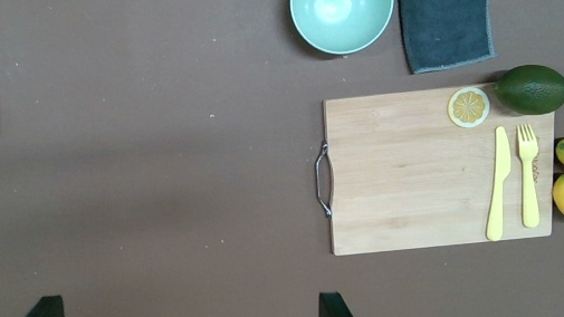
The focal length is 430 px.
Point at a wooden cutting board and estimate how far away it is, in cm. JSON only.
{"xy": [411, 172], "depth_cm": 63.4}
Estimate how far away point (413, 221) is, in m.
0.646
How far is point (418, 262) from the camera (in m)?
0.664
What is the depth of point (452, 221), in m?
0.645
